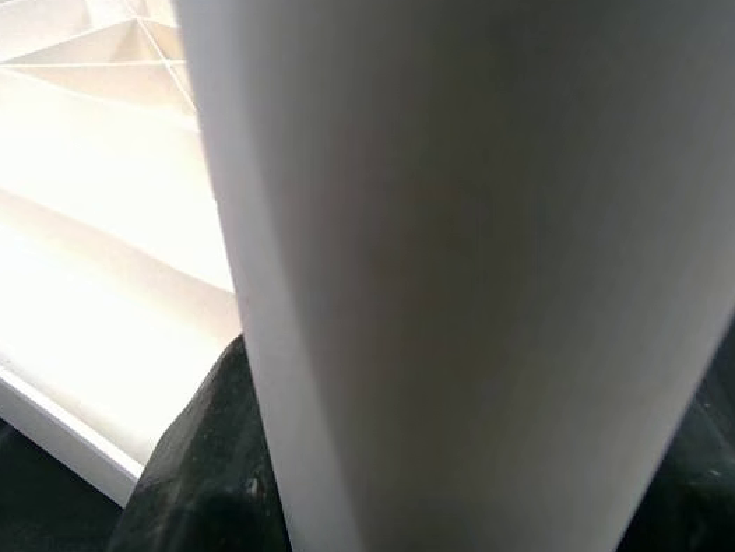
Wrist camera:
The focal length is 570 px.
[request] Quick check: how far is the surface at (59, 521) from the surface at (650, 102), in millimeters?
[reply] 159
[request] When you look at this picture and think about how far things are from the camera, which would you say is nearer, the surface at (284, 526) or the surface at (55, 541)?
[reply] surface at (284, 526)
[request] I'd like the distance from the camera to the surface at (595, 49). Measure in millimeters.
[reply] 42
